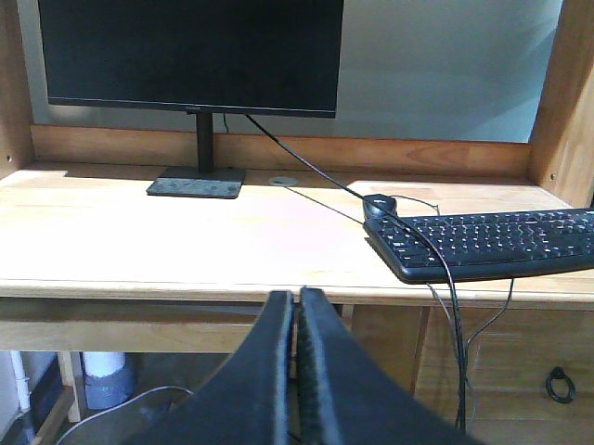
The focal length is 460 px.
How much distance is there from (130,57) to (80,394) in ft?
3.272

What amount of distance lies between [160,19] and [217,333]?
0.553 meters

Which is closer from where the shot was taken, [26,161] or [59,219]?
[59,219]

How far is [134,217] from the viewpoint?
77.3cm

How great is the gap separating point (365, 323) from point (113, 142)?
2.326ft

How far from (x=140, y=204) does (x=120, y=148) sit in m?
0.275

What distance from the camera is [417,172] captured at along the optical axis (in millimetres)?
1098

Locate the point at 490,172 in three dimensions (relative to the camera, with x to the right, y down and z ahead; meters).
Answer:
(0.456, -0.082, 1.114)

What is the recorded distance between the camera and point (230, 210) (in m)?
0.823

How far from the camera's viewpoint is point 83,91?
2.810ft

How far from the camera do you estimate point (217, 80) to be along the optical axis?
2.803ft

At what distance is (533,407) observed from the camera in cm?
71.0

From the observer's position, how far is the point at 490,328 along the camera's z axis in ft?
2.102

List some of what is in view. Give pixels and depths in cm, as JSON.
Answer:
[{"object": "monitor", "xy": [190, 56], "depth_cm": 83.8}, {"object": "desk", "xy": [187, 241], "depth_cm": 69.8}, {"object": "mouse", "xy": [380, 207], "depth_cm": 80.5}, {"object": "black keyboard", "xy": [492, 243], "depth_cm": 68.1}]

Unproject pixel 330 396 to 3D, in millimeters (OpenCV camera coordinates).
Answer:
(5, 29, 72)

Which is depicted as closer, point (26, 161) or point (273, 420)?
point (273, 420)

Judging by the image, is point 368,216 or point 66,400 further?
point 66,400

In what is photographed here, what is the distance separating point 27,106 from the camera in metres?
1.004
